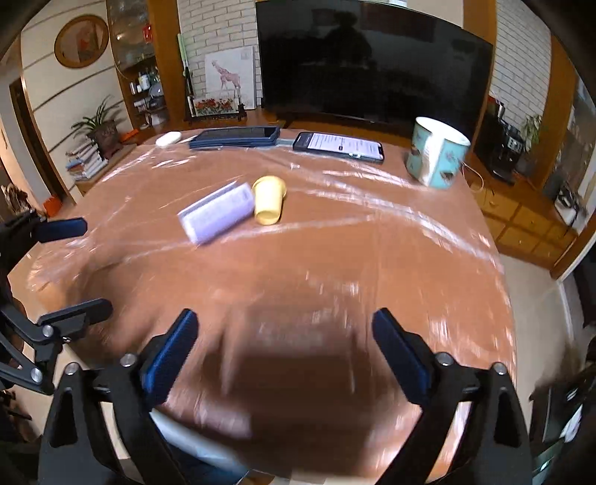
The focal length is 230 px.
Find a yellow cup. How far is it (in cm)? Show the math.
Position in the image: (270, 187)
Edges: (268, 175), (272, 224)
Size in pixels = sqrt((272 - 268)**2 + (224 - 175)**2) = 49 px
Physical size ~ 5.4 cm
Distance = focal length * physical size / size in pixels = 230 * 5.4 / 49 = 25.3 cm
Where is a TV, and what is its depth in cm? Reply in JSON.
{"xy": [373, 63], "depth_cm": 78.9}
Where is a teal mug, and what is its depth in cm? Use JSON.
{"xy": [439, 149], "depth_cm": 23.1}
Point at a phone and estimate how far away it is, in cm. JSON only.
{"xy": [327, 143], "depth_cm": 34.4}
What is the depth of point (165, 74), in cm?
115.1
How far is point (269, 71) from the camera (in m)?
0.951
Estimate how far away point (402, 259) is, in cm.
20.8
